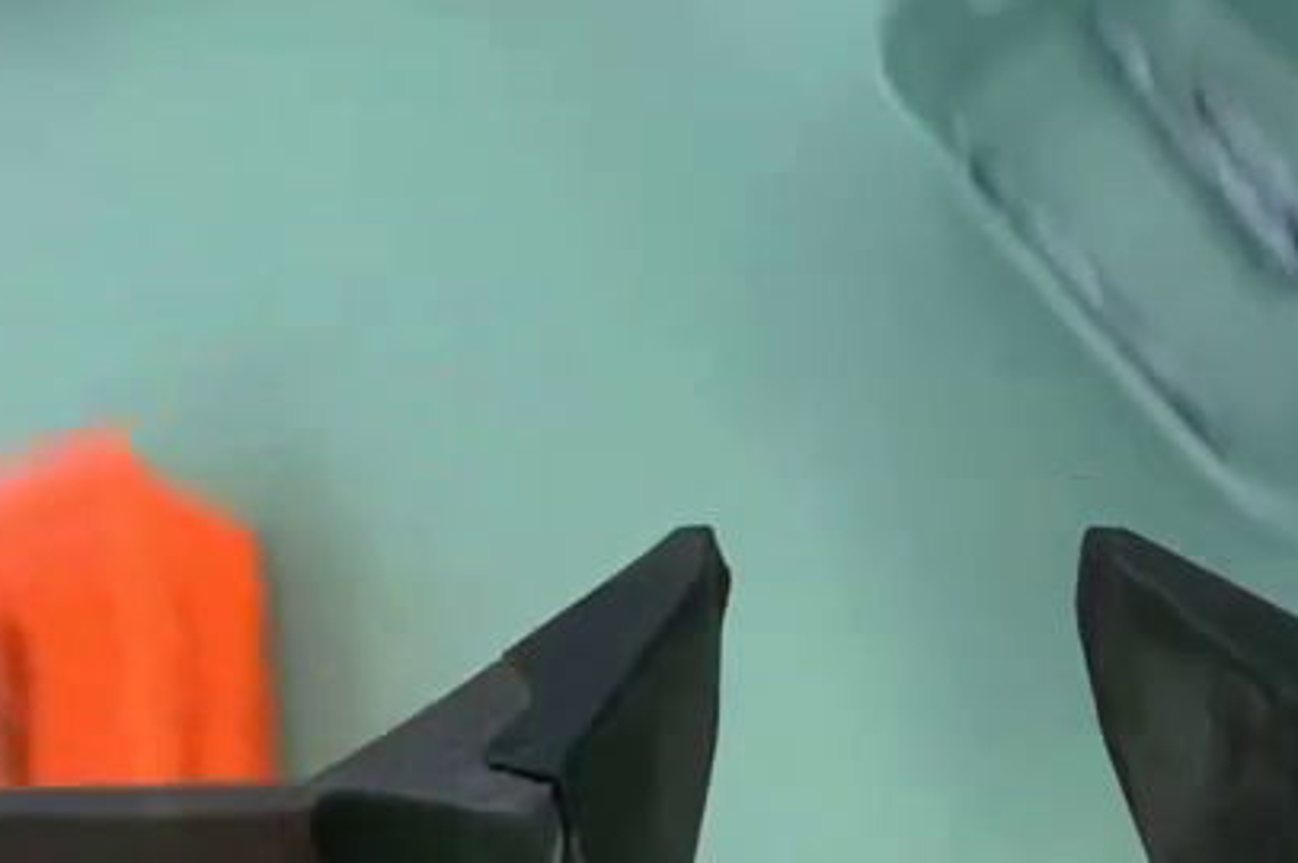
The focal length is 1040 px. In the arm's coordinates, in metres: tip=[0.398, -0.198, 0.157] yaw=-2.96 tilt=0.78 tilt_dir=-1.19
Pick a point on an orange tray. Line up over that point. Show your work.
Orange tray: pixel (33, 618)
Spot straight below the gripper: (976, 730)
Offset right in the image ≈ -0.273 m
Offset up in the image ≈ 0.035 m
Image right, in the arm's axes = (cos(yaw), sin(yaw)) = (cos(-2.96), sin(-2.96)) = (-0.984, -0.181)
Image up, in the arm's axes = (-sin(yaw), cos(yaw)) = (0.181, -0.984)
Move = offset right × image right + offset up × image up = -0.273 × (-0.984, -0.181) + 0.035 × (0.181, -0.984) = (0.275, 0.015) m
New position = tip + move = (0.398, -0.198) + (0.275, 0.015) = (0.673, -0.183) m
Distance to move = √(0.275² + 0.015²) = 0.275 m
Lined up before the move (within 0.02 m)? 0.275 ≥ 0.02, so no
